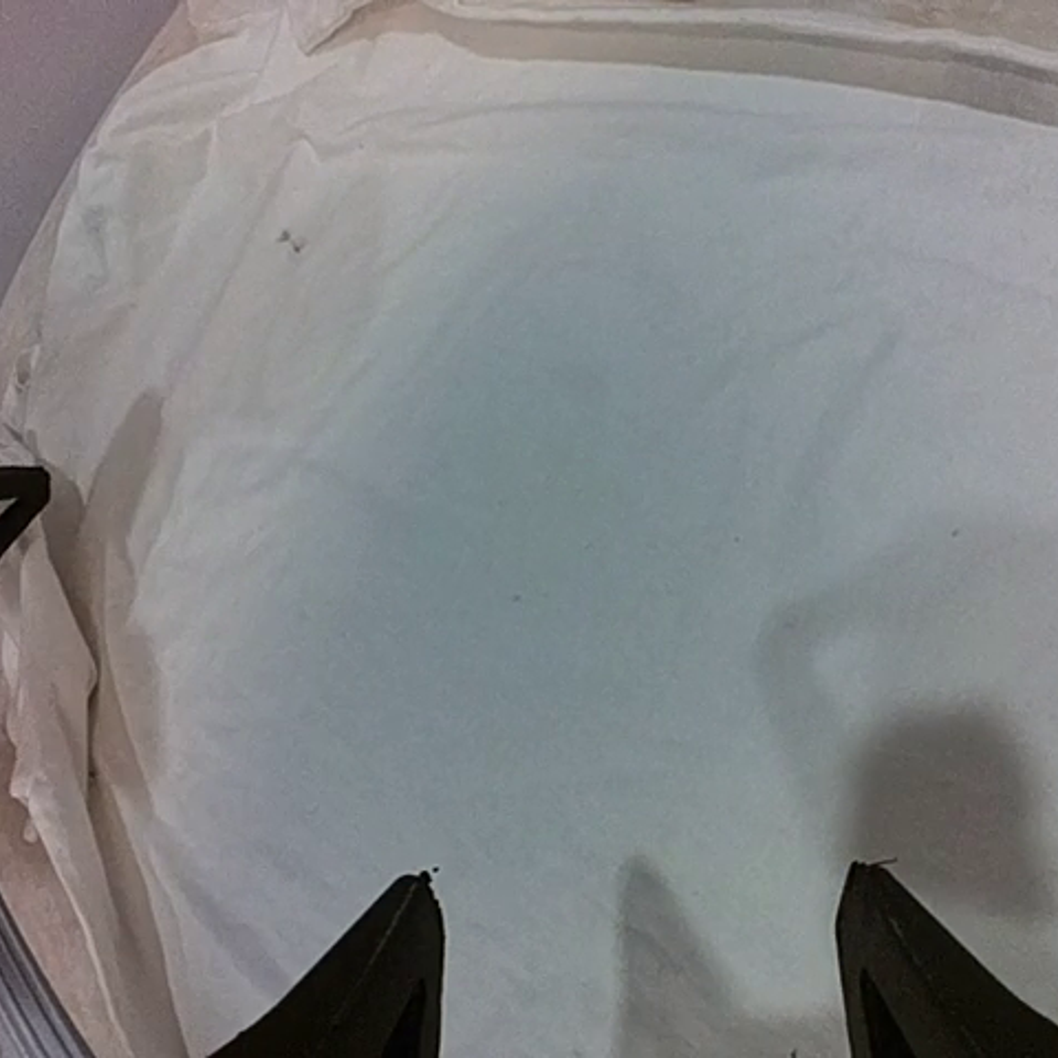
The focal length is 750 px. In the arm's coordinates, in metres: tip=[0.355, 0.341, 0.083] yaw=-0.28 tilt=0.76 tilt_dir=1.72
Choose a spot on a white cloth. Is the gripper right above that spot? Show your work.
White cloth: at (631, 497)
Going straight down, the gripper lands at: (758, 832)
Offset right in the picture ≈ -0.028 m
Offset up in the picture ≈ 0.080 m
Picture right, in the arm's axes = (cos(yaw), sin(yaw)) = (cos(-0.28), sin(-0.28)) = (0.961, -0.276)
Picture up, in the arm's axes = (-sin(yaw), cos(yaw)) = (0.276, 0.961)
Move = offset right · picture right + offset up · picture up = -0.028 · (0.961, -0.276) + 0.080 · (0.276, 0.961) = (-0.005, 0.085) m
New position = tip + move = (0.355, 0.341) + (-0.005, 0.085) = (0.350, 0.426) m
Length of the move = √((-0.005)² + 0.085²) = 0.085 m
Lined up (within 0.02 m)? 0.085 ≥ 0.02, so no
